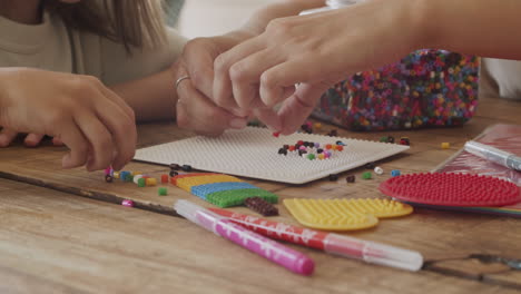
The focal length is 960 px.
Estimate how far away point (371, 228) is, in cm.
62.9
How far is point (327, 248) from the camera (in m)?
0.592
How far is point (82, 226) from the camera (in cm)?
64.7
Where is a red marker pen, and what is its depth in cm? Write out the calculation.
Pixel: (330, 242)
Edges: (209, 208), (421, 264)
Apparent span = √((421 − 209)² + (264 − 208)²) = 219 px
Real span ≈ 13.3 cm
Distance from the camera = focal length × real span ÷ apparent span = 960 × 13.3 ÷ 219 = 58.3 cm
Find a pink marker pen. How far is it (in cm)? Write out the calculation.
Pixel: (246, 237)
Edges: (175, 204), (312, 270)
Apparent span = √((312 − 175)² + (270 − 204)²) = 152 px
Real span ≈ 9.4 cm
Distance from the camera = focal length × real span ÷ apparent span = 960 × 9.4 ÷ 152 = 59.4 cm
